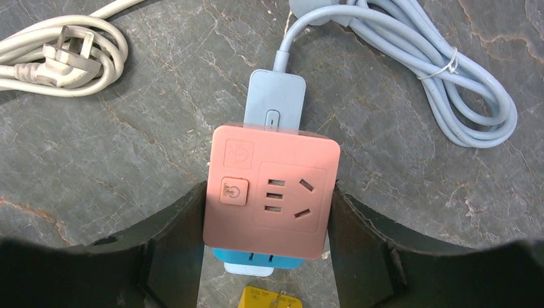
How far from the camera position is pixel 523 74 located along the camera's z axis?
0.816 ft

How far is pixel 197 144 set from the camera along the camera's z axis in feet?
0.80

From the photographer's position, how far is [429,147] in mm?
257

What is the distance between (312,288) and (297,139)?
21.3 cm

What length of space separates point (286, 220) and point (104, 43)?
0.19m

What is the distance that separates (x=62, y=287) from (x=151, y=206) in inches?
8.73

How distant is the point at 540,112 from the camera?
0.842 feet

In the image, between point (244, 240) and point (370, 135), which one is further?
point (370, 135)

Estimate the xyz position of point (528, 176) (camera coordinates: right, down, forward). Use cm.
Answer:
(25.2, 2.1, 26.9)

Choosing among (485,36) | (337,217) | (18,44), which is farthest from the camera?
(485,36)

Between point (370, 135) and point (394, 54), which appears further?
point (370, 135)

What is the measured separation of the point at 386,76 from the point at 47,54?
26.0 centimetres

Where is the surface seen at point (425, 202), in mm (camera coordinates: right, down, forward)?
(151, 46, 268)

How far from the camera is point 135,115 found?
23.7 centimetres

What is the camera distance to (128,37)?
22.4 cm

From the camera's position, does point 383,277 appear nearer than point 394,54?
Yes

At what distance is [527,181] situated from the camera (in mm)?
270

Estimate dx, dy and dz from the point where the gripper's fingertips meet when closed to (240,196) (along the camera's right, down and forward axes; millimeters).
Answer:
(-12, 2, -24)

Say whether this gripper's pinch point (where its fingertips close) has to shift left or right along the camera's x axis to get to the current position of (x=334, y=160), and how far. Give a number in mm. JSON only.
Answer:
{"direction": "right", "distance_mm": 31}

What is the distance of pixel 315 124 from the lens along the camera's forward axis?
0.810 ft

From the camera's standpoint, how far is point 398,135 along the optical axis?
0.25m

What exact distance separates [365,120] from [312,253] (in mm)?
155

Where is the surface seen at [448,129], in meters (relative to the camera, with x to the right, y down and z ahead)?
(0.159, -0.022, 0.246)

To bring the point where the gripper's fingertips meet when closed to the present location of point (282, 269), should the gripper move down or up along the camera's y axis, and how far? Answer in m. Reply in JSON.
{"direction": "down", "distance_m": 0.097}

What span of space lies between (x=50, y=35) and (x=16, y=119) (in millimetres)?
86

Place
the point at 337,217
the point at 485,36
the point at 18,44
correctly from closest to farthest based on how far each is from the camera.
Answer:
the point at 337,217 < the point at 18,44 < the point at 485,36

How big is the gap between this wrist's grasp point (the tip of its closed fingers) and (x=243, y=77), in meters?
0.12
